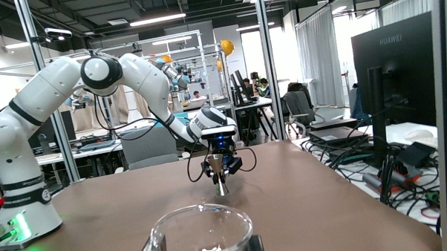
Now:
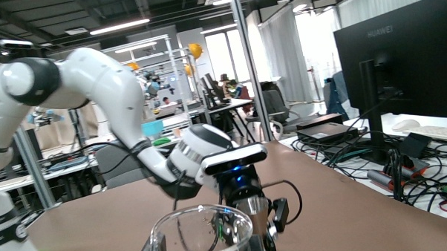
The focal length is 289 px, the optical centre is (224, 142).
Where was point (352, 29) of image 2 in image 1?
[367, 35]
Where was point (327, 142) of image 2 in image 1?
[335, 144]
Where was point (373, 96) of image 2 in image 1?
[379, 103]
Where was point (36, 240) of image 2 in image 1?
[59, 207]
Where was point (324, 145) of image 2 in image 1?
[331, 147]
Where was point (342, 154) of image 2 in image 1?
[344, 156]
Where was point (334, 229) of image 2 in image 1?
[315, 222]
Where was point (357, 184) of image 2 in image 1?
[350, 185]
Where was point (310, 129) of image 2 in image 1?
[322, 131]
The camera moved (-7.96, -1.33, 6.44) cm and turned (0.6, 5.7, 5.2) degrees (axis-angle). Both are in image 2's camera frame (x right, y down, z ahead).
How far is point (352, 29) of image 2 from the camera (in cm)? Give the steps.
Same point in image 1: (367, 35)
Lens distortion: small
Corrected for the turn = (367, 35) rotated by (-0.6, -5.7, -5.2) degrees = (323, 32)
Parallax in x = 323 - 352 = -29 px
Pixels from centre = 323 - 224 = 99 px
Depth = (focal length * move right - pixels from centre * move ahead) / parallax = (289 * (-7.96) - 99 * 6.44) / (-29) = (-2300.44 - 637.56) / (-29) = -2938 / (-29) = 101.3 cm
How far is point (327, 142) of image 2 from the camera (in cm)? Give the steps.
Same point in image 1: (335, 144)
Lens distortion: small
Corrected for the turn = (335, 144) rotated by (-0.6, -5.7, -5.2) degrees = (303, 138)
Parallax in x = 303 - 327 = -24 px
Pixels from centre = 303 - 224 = 79 px
Depth = (focal length * move right - pixels from centre * move ahead) / parallax = (289 * (-7.96) - 79 * 6.44) / (-24) = (-2300.44 - 508.76) / (-24) = -2809.2 / (-24) = 117.0 cm
